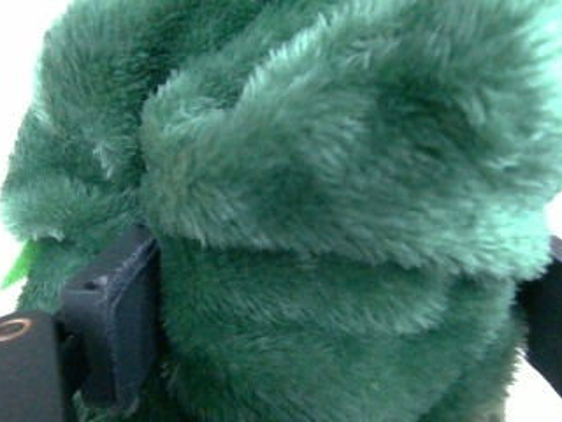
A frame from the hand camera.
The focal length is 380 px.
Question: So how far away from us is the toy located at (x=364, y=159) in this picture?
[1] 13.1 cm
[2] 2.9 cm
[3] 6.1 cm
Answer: [3]

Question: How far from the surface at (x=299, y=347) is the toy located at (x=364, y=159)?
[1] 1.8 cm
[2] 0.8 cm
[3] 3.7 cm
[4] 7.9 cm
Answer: [3]

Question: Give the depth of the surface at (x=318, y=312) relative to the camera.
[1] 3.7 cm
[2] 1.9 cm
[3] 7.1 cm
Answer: [3]

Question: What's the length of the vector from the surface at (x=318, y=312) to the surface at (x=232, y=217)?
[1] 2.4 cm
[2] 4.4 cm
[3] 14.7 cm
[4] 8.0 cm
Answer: [1]

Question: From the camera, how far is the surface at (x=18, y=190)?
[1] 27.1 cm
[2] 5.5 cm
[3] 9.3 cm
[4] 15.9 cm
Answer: [3]

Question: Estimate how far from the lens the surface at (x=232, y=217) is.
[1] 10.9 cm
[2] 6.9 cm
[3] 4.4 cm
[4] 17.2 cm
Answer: [2]

